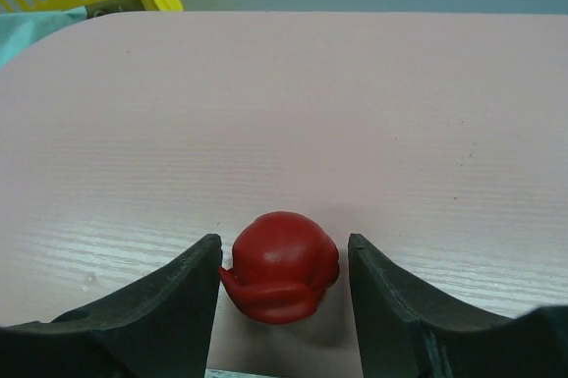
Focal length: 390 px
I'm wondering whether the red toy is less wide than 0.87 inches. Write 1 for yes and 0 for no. 0
